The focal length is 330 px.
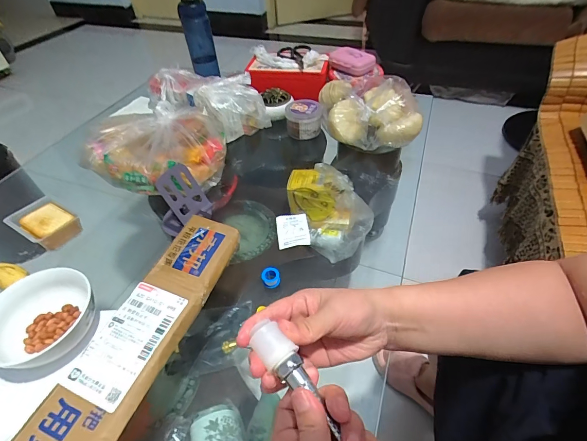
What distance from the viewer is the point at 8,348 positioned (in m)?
0.393

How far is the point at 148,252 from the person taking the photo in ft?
3.520

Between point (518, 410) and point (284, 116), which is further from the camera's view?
point (284, 116)

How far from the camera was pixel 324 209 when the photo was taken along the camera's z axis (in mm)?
682

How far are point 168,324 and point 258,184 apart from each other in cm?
52.2

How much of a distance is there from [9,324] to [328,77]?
2.566 ft

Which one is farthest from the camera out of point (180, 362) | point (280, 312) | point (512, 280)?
point (180, 362)

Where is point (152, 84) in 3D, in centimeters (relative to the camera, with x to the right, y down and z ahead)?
(-34.1, -32.8, 78.5)

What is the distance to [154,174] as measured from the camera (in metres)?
0.547

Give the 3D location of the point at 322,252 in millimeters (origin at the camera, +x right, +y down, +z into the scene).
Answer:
(60, 67, 682)

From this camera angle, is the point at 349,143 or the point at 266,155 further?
the point at 266,155

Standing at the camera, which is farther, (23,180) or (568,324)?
(23,180)

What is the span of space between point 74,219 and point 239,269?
30.6cm

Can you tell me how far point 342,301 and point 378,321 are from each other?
4.1 centimetres

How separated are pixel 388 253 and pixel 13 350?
0.915m

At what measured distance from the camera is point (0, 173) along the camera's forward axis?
939 mm

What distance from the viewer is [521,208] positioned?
81.6 cm

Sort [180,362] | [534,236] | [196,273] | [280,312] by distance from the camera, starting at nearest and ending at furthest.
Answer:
[280,312]
[196,273]
[180,362]
[534,236]

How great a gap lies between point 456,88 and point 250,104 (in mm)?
1522

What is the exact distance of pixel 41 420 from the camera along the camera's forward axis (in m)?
0.312

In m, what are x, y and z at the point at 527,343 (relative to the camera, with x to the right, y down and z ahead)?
(0.213, 0.113, 0.298)

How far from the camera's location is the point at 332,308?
0.278 m

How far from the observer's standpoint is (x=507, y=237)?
0.872 meters
